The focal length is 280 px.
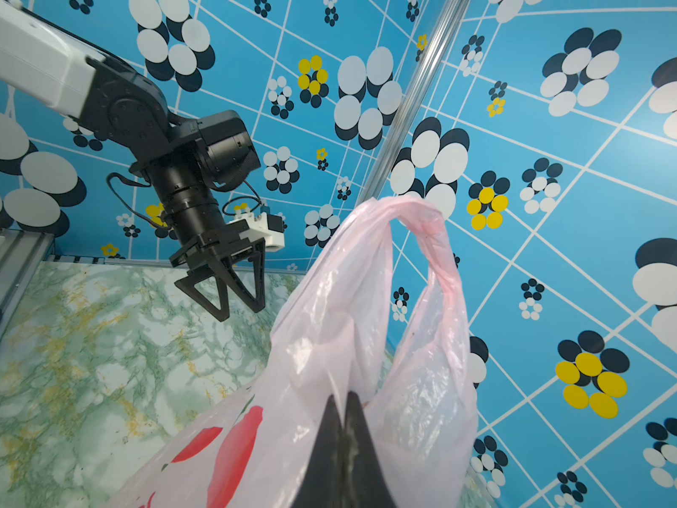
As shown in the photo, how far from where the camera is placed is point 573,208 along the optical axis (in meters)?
0.491

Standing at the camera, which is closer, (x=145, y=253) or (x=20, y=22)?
(x=20, y=22)

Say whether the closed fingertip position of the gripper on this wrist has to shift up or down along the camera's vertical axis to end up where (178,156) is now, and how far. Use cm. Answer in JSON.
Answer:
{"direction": "up", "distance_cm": 15.3}

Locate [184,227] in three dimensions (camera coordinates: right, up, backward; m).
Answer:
(-0.177, 0.029, -0.326)

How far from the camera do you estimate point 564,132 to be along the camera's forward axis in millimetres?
512

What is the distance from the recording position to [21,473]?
0.323 metres

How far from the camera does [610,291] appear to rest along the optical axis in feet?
1.457

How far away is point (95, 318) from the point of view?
0.493 m

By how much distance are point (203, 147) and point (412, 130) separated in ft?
2.098

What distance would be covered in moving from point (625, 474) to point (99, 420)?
0.742 meters

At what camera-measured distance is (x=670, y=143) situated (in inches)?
15.94

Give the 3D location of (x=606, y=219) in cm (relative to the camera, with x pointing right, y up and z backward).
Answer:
(43.3, 5.2, -45.5)

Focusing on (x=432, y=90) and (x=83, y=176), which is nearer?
(x=83, y=176)

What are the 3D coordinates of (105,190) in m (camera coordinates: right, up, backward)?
(-0.490, 0.126, -0.595)

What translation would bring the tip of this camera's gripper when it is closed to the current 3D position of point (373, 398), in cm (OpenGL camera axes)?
(1.4, -0.5, -1.6)

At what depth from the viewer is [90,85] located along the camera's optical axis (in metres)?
0.244

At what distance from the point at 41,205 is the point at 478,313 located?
915 millimetres

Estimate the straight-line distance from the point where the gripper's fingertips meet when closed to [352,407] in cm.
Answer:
1.2

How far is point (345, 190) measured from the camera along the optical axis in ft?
2.837

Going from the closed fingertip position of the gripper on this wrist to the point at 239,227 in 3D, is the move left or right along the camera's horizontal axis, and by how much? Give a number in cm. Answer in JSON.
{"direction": "left", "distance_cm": 11.5}

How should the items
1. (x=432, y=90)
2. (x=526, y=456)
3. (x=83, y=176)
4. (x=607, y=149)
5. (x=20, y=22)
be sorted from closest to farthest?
(x=20, y=22) → (x=607, y=149) → (x=526, y=456) → (x=83, y=176) → (x=432, y=90)

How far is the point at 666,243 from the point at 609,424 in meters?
0.265

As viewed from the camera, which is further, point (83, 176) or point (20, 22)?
point (83, 176)

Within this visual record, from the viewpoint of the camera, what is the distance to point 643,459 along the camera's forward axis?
0.402 metres

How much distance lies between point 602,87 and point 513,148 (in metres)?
0.152

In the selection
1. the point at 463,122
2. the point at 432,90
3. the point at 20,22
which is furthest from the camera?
the point at 432,90

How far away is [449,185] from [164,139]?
1.992ft
